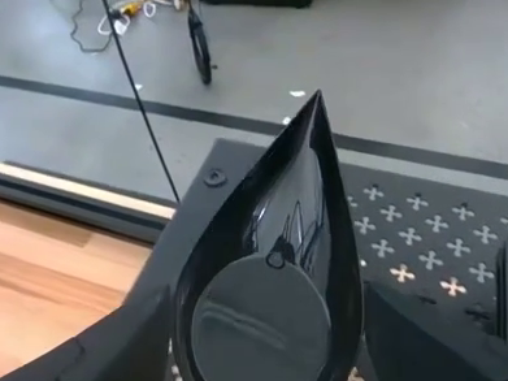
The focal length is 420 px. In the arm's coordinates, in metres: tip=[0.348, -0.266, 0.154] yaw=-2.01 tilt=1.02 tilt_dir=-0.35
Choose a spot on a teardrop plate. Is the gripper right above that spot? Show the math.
Teardrop plate: at (266, 285)
Where the gripper would land: (271, 300)
Gap right in the image ≈ -0.001 m
Gap up in the image ≈ 0.002 m
Image right, in the arm's axes = (cos(yaw), sin(yaw)) = (cos(-2.01), sin(-2.01)) = (-0.425, -0.905)
Image up, in the arm's axes = (-sin(yaw), cos(yaw)) = (0.905, -0.425)
Move = gap right × image right + gap up × image up = -0.001 × (-0.425, -0.905) + 0.002 × (0.905, -0.425) = (0.002, 0.000) m
Target = tip + move = (0.348, -0.266) + (0.002, 0.000) = (0.350, -0.266) m
Length of the move = √(0.002² + 0.000²) = 0.002 m
Lined up (within 0.02 m)? 0.002 < 0.02, so yes
